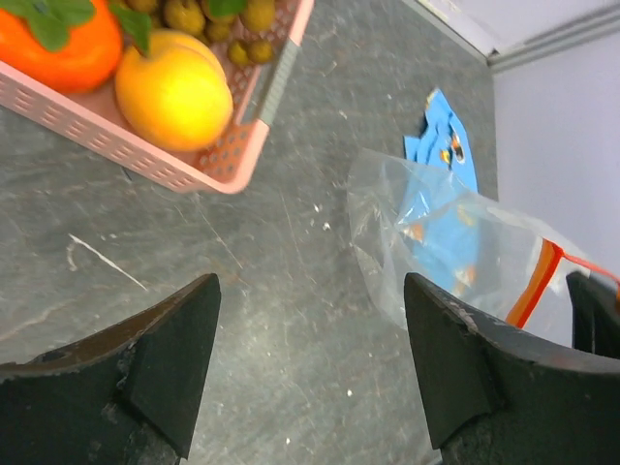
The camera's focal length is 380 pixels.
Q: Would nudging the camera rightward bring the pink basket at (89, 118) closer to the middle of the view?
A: no
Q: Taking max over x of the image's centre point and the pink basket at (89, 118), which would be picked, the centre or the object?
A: the centre
